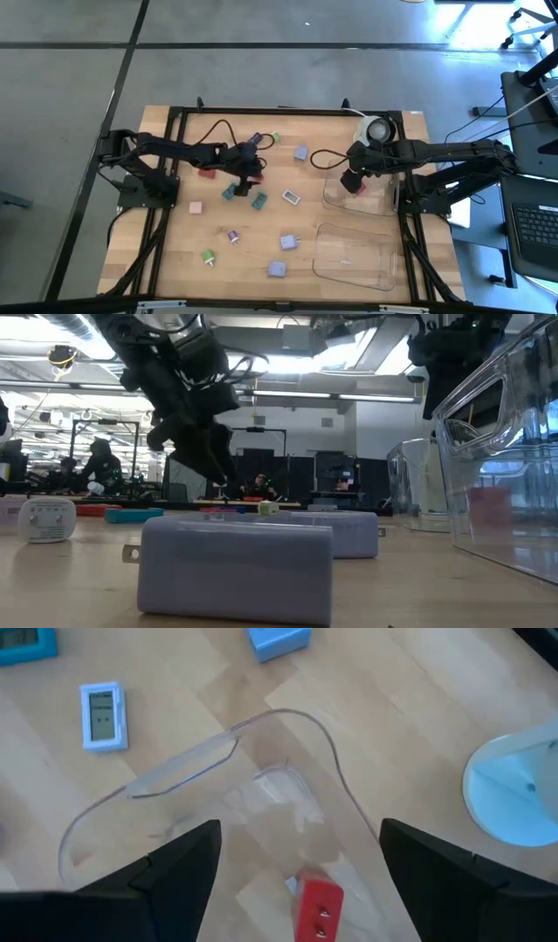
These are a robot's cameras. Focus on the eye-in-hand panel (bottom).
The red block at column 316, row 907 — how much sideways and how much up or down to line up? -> 0.016 m right / 0.093 m down
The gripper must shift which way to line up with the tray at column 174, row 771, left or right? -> left
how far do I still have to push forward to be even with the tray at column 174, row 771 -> 0.159 m
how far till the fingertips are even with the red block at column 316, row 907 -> 0.058 m
